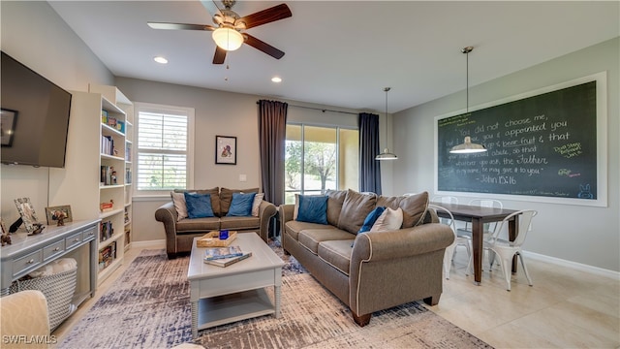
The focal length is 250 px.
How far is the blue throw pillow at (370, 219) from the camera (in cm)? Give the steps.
Edges: (380, 206), (361, 232)
Actual size ≈ 30.1 cm
Apparent size = sqrt((380 - 361)^2 + (232 - 206)^2) = 32 px
Distance = focal length * actual size / apparent size = 250 * 30.1 / 32 = 235.2 cm
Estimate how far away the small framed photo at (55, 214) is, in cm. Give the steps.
Edges: (46, 216), (71, 213)
Actual size ≈ 22.9 cm
Apparent size = sqrt((71 - 46)^2 + (216 - 213)^2) = 25 px
Distance = focal length * actual size / apparent size = 250 * 22.9 / 25 = 229.0 cm
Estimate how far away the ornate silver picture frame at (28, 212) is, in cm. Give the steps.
Edges: (21, 197), (34, 230)
Actual size ≈ 27.7 cm
Apparent size = sqrt((34 - 21)^2 + (230 - 197)^2) = 35 px
Distance = focal length * actual size / apparent size = 250 * 27.7 / 35 = 197.9 cm
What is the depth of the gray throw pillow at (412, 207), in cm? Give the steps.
Edges: (413, 193), (413, 226)
Actual size ≈ 29.2 cm
Apparent size = 226 - 193 = 33 px
Distance = focal length * actual size / apparent size = 250 * 29.2 / 33 = 221.2 cm
